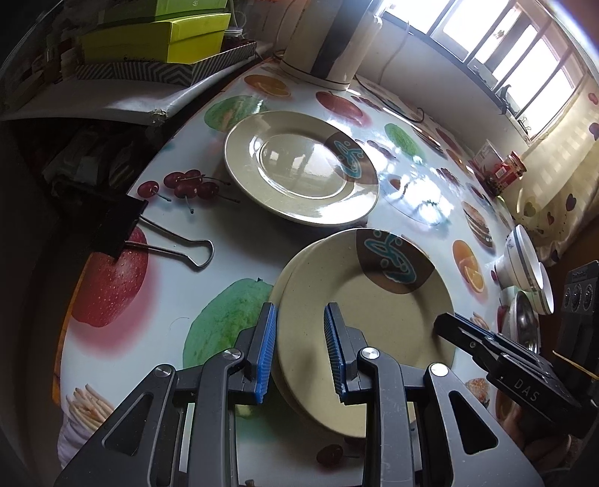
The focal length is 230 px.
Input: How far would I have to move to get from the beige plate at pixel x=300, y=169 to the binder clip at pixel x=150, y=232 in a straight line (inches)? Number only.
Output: 5.4
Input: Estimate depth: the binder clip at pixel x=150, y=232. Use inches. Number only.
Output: 5.5
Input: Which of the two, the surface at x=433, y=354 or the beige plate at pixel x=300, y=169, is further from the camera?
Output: beige plate at pixel x=300, y=169
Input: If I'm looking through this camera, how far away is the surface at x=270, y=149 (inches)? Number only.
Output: 7.8
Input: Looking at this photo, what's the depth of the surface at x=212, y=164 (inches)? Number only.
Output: 7.2
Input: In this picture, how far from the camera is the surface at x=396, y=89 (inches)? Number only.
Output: 19.8
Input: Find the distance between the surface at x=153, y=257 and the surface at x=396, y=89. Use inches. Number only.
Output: 28.2
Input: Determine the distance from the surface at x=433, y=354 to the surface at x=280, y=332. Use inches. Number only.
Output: 4.8
